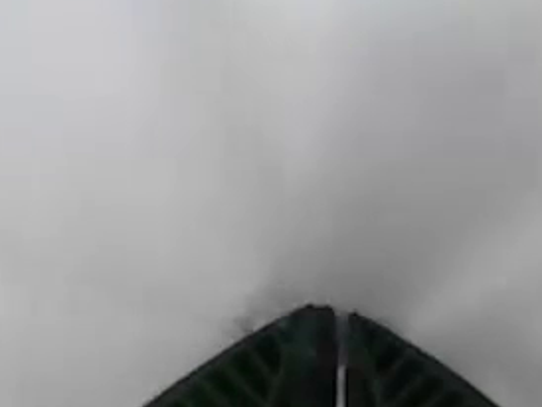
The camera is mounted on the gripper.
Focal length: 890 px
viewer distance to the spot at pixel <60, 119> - 166mm.
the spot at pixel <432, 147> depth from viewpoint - 154mm.
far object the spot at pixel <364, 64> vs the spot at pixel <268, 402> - The spot at pixel <364, 64>.
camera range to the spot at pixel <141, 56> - 158mm.
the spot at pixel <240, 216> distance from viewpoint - 167mm.
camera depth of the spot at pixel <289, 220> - 165mm.
